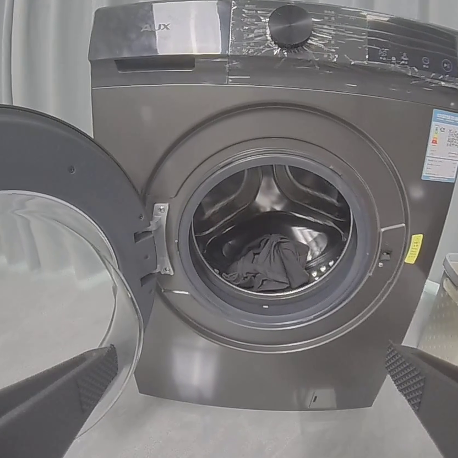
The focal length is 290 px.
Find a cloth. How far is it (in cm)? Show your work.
Position in the image: (272, 260)
Endpoints: (230, 265), (306, 259)
Size in pixels = sqrt((306 - 230)^2 + (265 - 259)^2) = 76 px
Actual size ≈ 18.7 cm
Depth = focal length * actual size / size in pixels = 290 * 18.7 / 76 = 71.4 cm
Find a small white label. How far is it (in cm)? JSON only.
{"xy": [449, 125], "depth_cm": 38.2}
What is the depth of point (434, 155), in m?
0.399
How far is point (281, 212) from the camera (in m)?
0.767
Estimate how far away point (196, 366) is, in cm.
57.9
